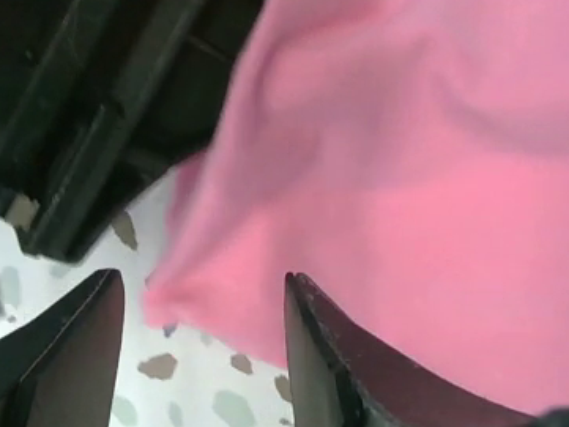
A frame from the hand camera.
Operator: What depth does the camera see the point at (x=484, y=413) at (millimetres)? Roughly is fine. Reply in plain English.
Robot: Estimated at 73 millimetres.
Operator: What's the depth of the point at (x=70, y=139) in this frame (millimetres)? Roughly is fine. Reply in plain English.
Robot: The depth is 177 millimetres.
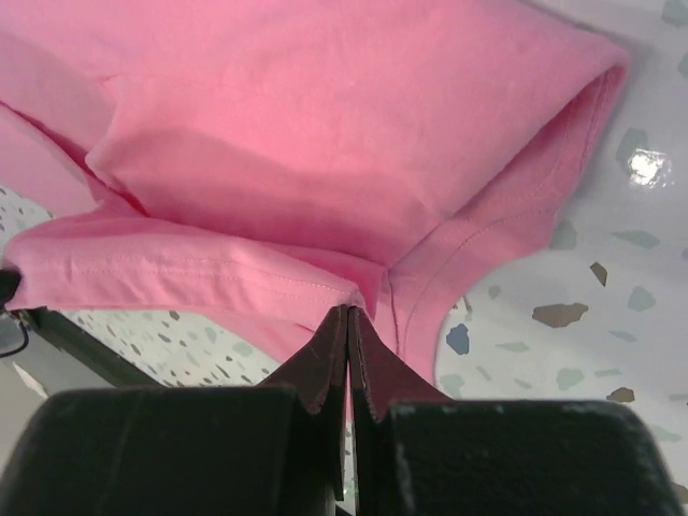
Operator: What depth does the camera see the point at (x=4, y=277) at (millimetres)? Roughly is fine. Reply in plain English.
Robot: Estimated at 197 millimetres.
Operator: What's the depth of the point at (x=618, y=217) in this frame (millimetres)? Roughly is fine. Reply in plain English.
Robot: The depth is 143 millimetres.
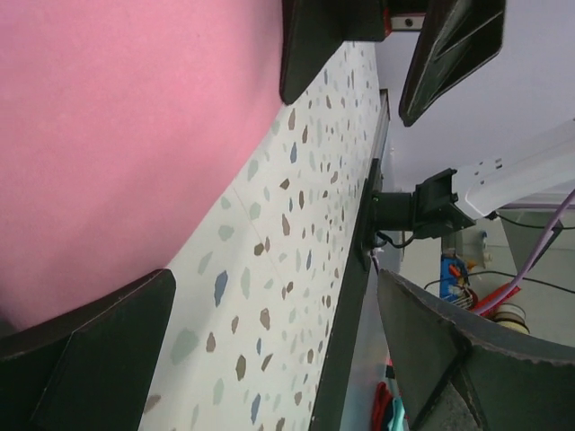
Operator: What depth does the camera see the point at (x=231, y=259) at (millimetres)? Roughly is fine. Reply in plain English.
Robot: Estimated at 205 millimetres.
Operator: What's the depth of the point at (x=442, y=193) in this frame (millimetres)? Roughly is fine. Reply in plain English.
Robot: The depth is 495 millimetres.
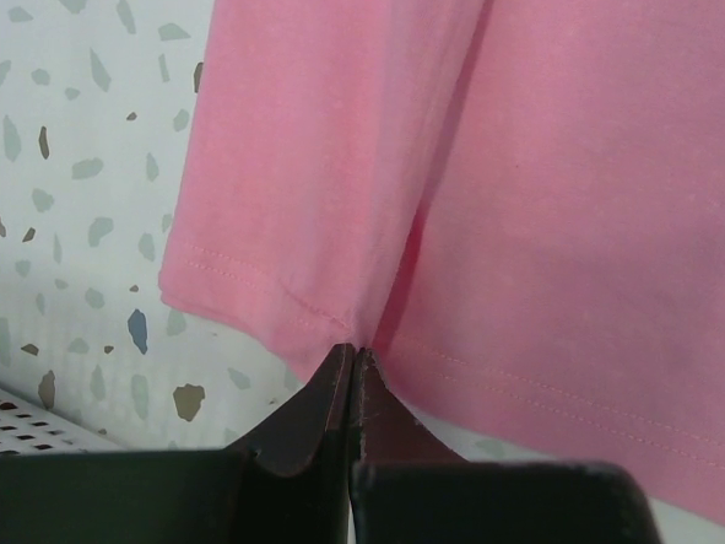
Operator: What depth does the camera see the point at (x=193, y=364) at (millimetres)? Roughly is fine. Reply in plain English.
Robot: Estimated at 205 millimetres.
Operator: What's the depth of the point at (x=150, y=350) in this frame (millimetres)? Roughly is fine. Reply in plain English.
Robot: The depth is 214 millimetres.
